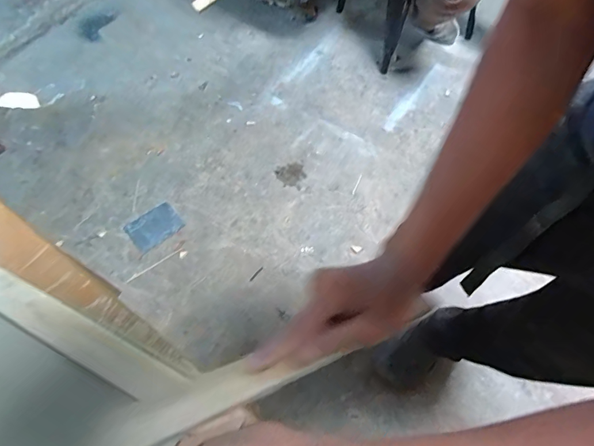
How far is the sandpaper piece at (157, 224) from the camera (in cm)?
125.0
